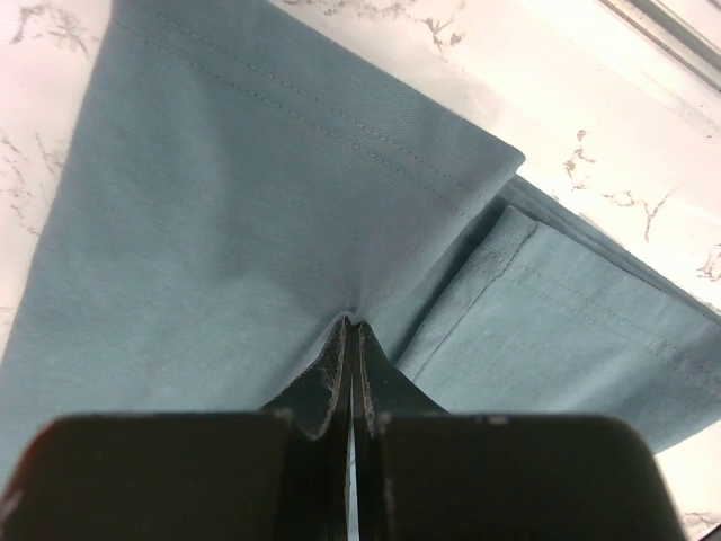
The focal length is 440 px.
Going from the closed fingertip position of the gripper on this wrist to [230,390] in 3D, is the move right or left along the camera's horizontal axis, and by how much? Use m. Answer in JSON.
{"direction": "left", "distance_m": 0.050}

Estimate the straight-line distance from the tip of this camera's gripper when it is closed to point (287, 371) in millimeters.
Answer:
42

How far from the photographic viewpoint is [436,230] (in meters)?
0.148

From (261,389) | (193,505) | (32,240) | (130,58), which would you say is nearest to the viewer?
(193,505)

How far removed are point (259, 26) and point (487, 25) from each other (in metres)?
0.066

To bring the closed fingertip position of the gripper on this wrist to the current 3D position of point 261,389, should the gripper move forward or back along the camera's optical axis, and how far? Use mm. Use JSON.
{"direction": "forward", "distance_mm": 31}

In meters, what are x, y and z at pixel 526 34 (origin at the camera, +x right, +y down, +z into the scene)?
(0.050, -0.070, 0.129)

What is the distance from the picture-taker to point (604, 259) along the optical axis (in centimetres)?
15.6

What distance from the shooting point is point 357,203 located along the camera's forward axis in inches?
5.81

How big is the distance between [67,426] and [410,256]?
0.127 m

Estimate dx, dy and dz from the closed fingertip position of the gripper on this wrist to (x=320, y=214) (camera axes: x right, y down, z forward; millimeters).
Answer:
(-11, -40, 0)

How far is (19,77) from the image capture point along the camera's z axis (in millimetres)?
129

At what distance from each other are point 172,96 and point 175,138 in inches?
0.49

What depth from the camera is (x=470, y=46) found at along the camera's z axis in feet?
0.426

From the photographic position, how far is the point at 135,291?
160 mm

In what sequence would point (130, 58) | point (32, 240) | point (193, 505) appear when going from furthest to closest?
point (32, 240)
point (130, 58)
point (193, 505)

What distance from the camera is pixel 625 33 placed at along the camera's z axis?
0.427ft

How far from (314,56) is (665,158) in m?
0.120

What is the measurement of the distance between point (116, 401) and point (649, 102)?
223mm

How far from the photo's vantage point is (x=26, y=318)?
15.9 centimetres

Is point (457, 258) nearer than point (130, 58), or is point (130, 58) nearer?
point (130, 58)

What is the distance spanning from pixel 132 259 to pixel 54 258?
1.00 inches

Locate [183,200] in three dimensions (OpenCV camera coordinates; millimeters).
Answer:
(-59, -24, 148)

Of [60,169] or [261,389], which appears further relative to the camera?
[261,389]

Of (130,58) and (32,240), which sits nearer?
(130,58)

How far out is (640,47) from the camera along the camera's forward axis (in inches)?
5.19

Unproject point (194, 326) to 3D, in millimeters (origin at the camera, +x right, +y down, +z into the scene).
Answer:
(-63, 21, 167)
